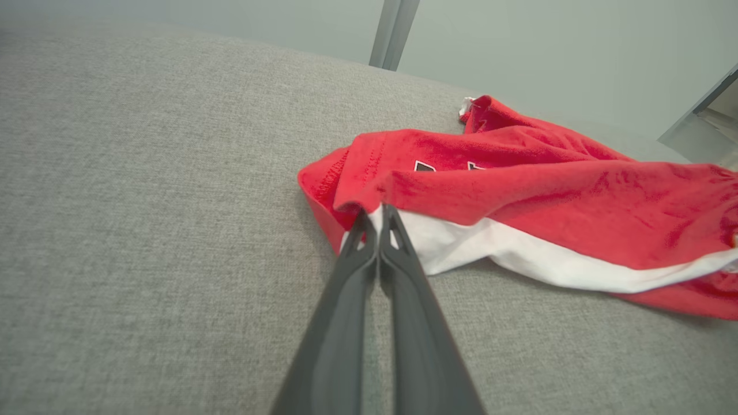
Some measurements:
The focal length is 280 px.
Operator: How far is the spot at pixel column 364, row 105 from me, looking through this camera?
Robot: 9.1 inches.
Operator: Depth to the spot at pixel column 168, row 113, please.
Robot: 6.4 inches.
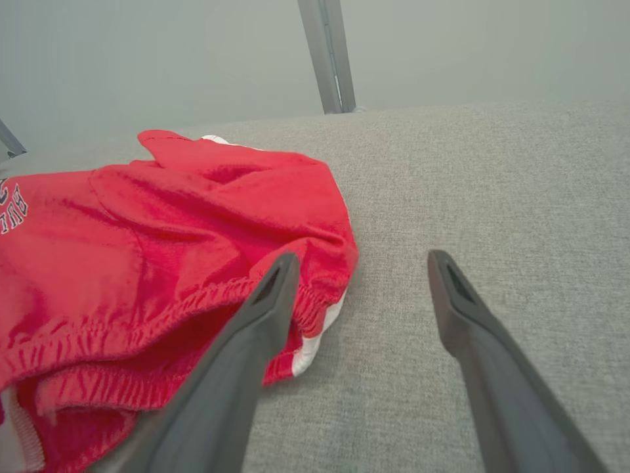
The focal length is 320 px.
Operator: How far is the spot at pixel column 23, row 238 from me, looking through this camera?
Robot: 8.8 inches.
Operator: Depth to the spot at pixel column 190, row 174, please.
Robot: 8.7 inches.
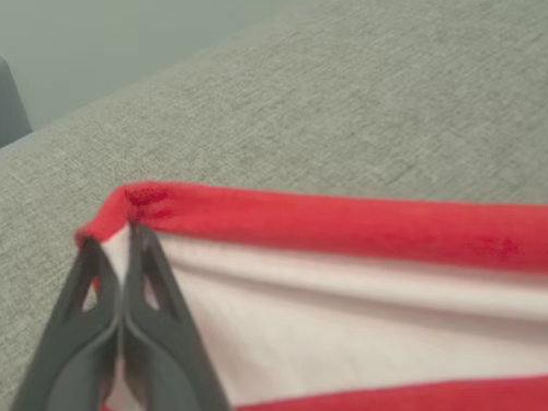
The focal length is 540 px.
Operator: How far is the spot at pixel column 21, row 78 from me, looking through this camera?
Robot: 18.1 inches.
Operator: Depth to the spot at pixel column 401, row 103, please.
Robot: 7.6 inches.
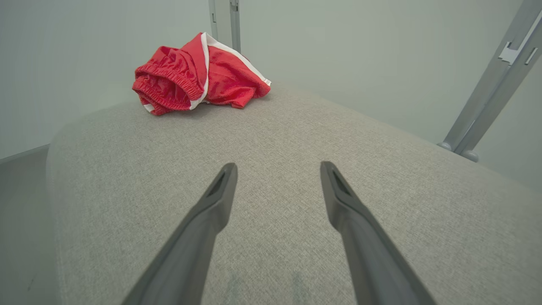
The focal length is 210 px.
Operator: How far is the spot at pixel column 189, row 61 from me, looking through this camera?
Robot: 13.2 inches.
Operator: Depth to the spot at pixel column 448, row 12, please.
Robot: 17.9 inches.
